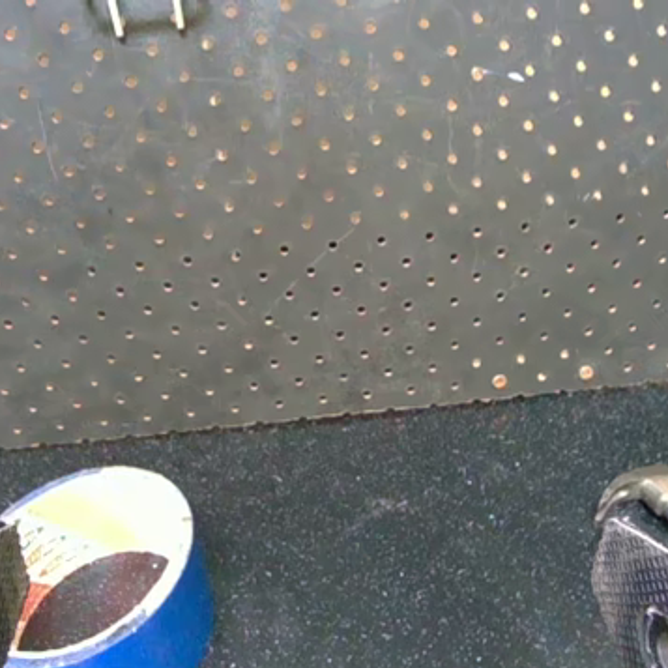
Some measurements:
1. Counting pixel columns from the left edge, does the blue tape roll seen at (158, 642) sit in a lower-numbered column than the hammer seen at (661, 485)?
Yes.
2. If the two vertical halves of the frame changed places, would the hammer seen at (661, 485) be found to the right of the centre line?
No.
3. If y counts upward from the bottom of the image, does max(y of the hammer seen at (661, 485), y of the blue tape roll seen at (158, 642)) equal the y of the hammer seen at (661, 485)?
Yes.
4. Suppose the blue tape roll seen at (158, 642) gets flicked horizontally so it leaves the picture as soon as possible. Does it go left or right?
Left.
